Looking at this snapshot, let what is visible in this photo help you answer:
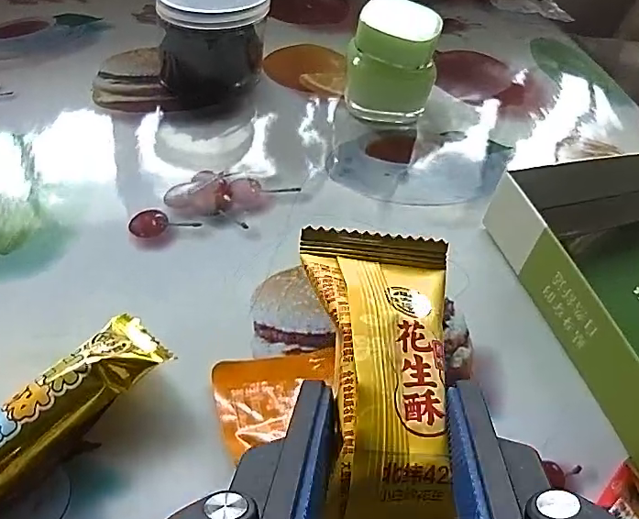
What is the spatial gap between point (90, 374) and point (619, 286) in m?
0.256

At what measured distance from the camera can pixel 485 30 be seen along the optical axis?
453mm

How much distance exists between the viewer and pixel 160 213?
0.266 meters

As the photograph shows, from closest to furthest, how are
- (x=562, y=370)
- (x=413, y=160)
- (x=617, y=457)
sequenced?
(x=617, y=457) → (x=562, y=370) → (x=413, y=160)

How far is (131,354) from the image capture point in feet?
0.644

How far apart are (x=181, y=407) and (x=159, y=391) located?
11 millimetres

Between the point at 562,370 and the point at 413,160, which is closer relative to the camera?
the point at 562,370

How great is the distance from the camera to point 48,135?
11.56 inches

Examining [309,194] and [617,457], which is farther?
[309,194]

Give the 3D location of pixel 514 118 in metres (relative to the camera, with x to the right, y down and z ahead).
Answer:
(0.133, -0.098, 0.364)

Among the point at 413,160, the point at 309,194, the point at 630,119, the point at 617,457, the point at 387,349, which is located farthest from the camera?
the point at 630,119

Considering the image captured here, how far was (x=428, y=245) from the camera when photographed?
0.146 metres

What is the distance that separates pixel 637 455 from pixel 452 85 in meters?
0.277

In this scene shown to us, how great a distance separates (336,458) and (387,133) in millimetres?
255

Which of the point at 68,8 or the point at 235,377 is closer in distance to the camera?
the point at 235,377

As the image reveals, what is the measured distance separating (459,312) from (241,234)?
108mm

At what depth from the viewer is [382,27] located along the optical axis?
11.62 inches

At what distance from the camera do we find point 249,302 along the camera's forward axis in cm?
24.0

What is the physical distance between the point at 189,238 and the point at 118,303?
4.7 cm

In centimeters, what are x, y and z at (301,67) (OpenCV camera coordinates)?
(-1.4, -13.0, 36.9)

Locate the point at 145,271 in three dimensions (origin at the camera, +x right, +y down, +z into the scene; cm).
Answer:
(-7.8, 0.6, 24.3)

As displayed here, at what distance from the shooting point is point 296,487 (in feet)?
0.278

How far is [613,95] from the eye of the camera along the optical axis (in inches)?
16.16
